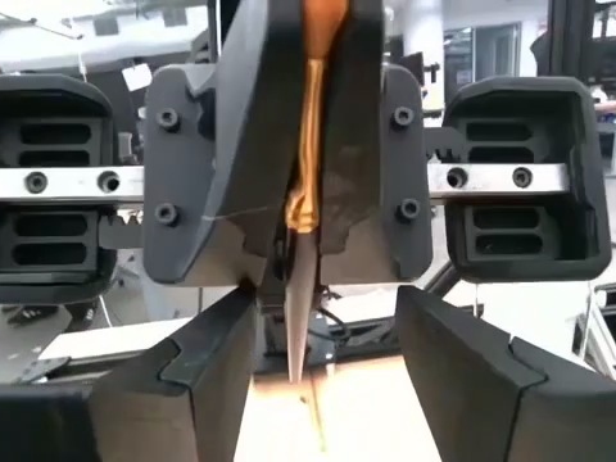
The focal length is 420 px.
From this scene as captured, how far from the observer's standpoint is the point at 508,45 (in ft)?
15.64

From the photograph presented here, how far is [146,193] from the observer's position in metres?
0.10

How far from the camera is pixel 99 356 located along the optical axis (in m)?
0.60

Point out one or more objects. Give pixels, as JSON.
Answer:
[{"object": "paintbrush", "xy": [308, 153]}]

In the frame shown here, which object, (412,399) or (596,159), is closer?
(596,159)

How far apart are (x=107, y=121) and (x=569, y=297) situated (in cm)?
44.7

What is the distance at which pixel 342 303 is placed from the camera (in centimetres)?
69.2

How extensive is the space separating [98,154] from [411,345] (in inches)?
4.20

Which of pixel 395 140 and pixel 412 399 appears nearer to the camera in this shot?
pixel 395 140

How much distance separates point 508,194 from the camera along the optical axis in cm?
12.8

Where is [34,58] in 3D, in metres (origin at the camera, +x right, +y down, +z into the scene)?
(-2.760, -1.738, 4.044)

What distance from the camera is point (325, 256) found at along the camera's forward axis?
96mm

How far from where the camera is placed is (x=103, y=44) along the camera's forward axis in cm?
413.1

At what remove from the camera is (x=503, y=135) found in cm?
13.8

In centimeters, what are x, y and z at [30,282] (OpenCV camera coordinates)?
(-7.7, 1.4, 11.1)

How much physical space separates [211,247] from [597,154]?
11.7 centimetres

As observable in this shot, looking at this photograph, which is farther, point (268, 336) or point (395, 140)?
point (268, 336)

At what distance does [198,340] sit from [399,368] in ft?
1.65
